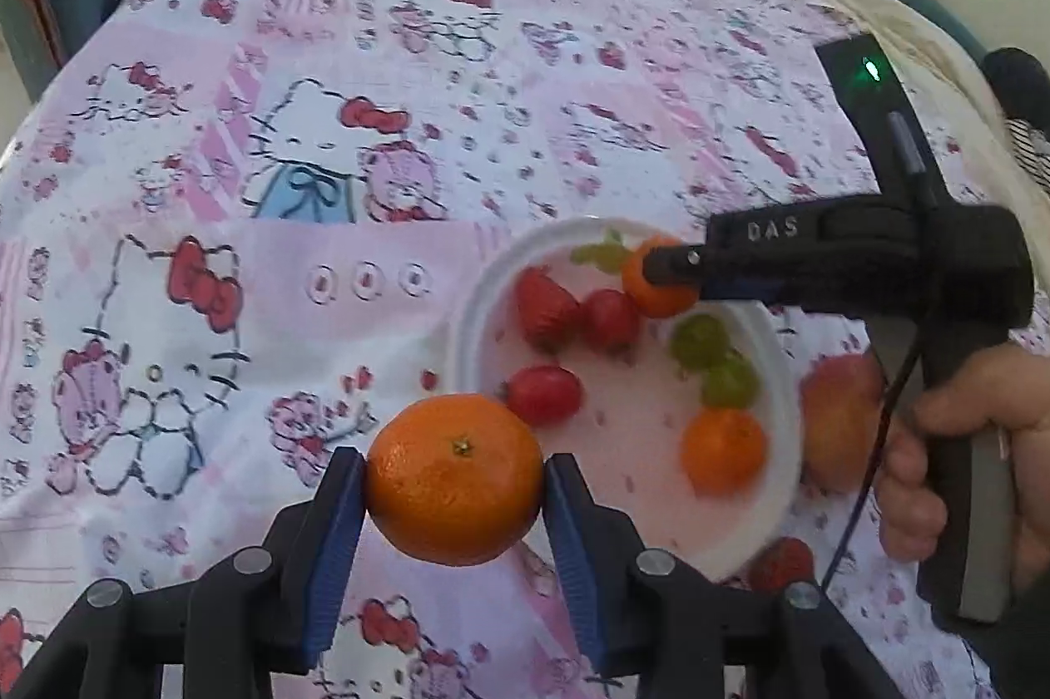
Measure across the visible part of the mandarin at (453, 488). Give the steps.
True span ≈ 4.0 cm
Edges: (451, 566), (456, 393)
Span in the image = √((456 - 451)² + (566 - 393)²) = 173 px
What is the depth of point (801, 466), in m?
0.239
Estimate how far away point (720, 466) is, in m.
0.211
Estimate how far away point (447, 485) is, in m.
0.102
